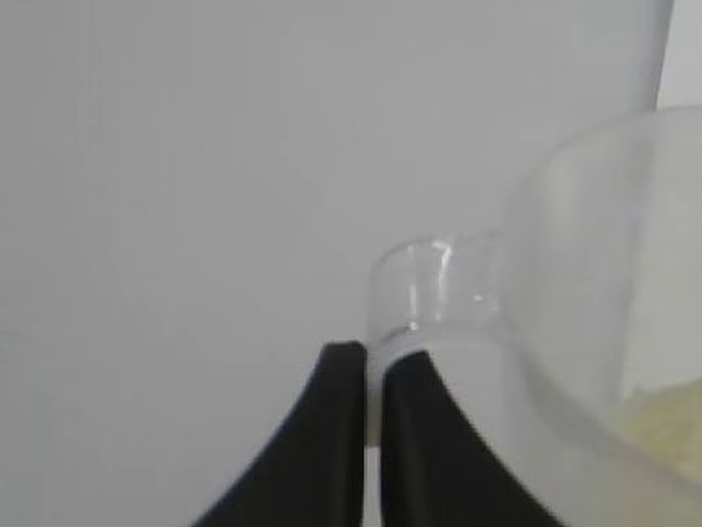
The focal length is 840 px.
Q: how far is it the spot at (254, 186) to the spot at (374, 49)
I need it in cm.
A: 13.2 centimeters.
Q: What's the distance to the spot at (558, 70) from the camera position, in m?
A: 0.616 meters.
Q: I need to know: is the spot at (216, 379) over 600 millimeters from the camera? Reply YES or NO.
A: NO.
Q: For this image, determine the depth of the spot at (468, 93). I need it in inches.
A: 23.0 inches.
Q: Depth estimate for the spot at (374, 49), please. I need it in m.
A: 0.564 meters.
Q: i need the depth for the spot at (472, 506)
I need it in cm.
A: 8.0 centimeters.
